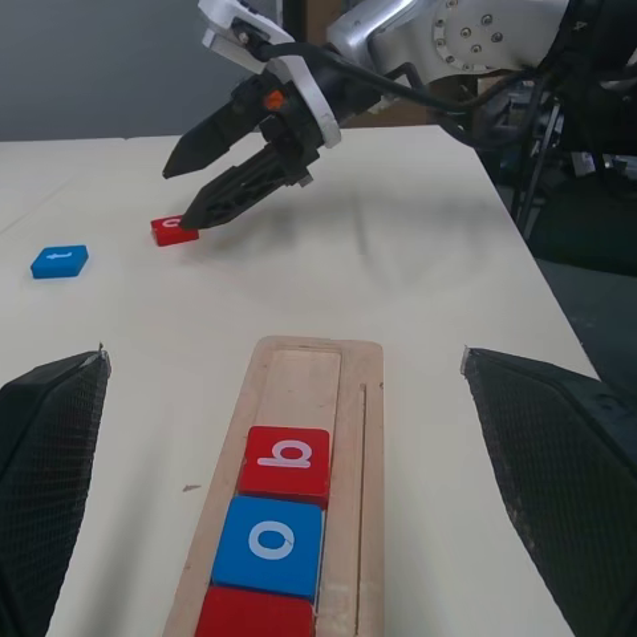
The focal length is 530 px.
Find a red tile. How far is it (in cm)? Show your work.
Pixel: (232, 613)
Edge pixels: (202, 611), (311, 611)
Size in the image = 311 - 202 = 109 px
True size ~ 2.8 cm
Distance from the camera = focal length * true size / size in the image = 530 * 2.8 / 109 = 13.6 cm
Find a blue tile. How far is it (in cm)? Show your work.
Pixel: (270, 544)
Edge pixels: (222, 537), (320, 554)
Size in the image = sqrt((320 - 222)**2 + (554 - 537)**2) = 99 px
True size ~ 2.8 cm
Distance from the camera = focal length * true size / size in the image = 530 * 2.8 / 99 = 15.0 cm
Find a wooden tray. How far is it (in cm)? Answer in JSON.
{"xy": [312, 384], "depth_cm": 21.5}
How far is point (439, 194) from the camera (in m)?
0.395
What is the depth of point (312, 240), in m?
0.342
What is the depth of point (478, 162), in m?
0.446
